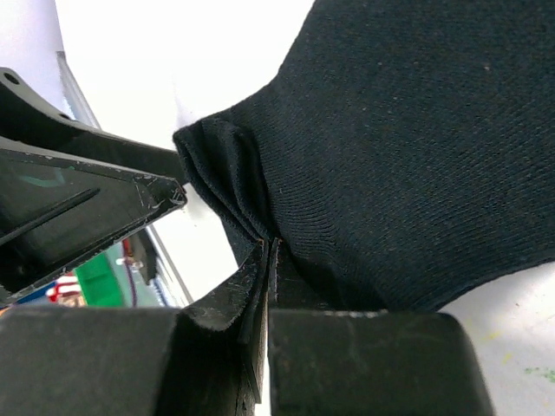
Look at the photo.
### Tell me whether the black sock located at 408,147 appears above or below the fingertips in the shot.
above

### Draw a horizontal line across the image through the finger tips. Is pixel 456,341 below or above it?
below

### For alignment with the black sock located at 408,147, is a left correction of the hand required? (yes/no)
no

